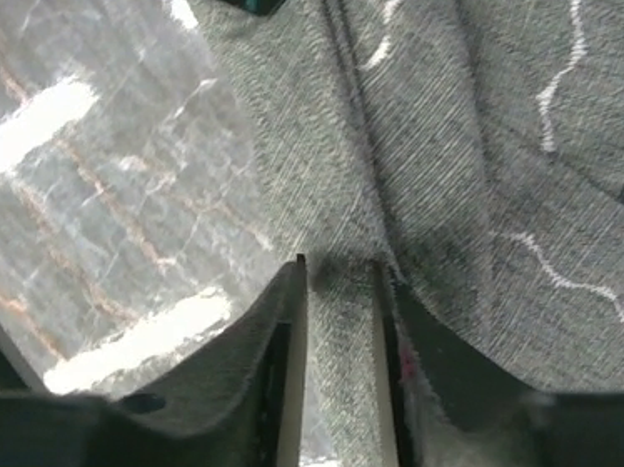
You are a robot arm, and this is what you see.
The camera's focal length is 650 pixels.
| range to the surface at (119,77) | 18.4cm. |
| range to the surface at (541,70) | 14.1cm. |
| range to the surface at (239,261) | 19.4cm. |
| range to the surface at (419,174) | 14.2cm. |
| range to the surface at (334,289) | 15.3cm. |
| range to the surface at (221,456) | 6.6cm. |
